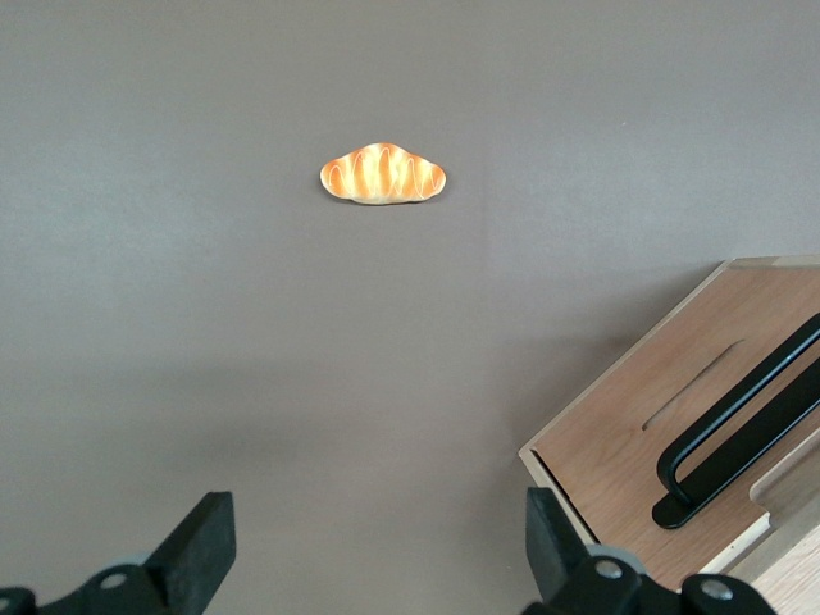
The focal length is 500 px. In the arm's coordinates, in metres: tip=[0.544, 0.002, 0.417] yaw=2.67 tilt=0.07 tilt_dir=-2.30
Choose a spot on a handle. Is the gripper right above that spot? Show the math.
Handle: pixel (687, 496)
Going straight down, the gripper lands at: (394, 327)
Gap right in the picture ≈ 0.190 m
Gap up in the picture ≈ -0.080 m
Picture right, in the arm's axes = (cos(yaw), sin(yaw)) = (cos(2.67), sin(2.67)) = (-0.891, 0.454)
Picture up, in the arm's axes = (-sin(yaw), cos(yaw)) = (-0.454, -0.891)
Move = gap right × picture right + gap up × picture up = 0.190 × (-0.891, 0.454) + (-0.080) × (-0.454, -0.891) = (-0.133, 0.158) m
Target = tip + move = (0.544, 0.002) + (-0.133, 0.158) = (0.411, 0.160) m
Length of the move = √((-0.133)² + 0.158²) = 0.207 m
Lined up (within 0.02 m)? 0.207 ≥ 0.02, so no
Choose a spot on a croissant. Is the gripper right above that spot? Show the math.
Croissant: pixel (379, 173)
Going straight down, the gripper lands at: (394, 327)
Gap right in the picture ≈ -0.012 m
Gap up in the picture ≈ 0.167 m
Picture right, in the arm's axes = (cos(yaw), sin(yaw)) = (cos(2.67), sin(2.67)) = (-0.891, 0.454)
Picture up, in the arm's axes = (-sin(yaw), cos(yaw)) = (-0.454, -0.891)
Move = gap right × picture right + gap up × picture up = -0.012 × (-0.891, 0.454) + 0.167 × (-0.454, -0.891) = (-0.065, -0.154) m
Target = tip + move = (0.544, 0.002) + (-0.065, -0.154) = (0.479, -0.152) m
Length of the move = √((-0.065)² + (-0.154)²) = 0.167 m
Lined up (within 0.02 m)? 0.167 ≥ 0.02, so no
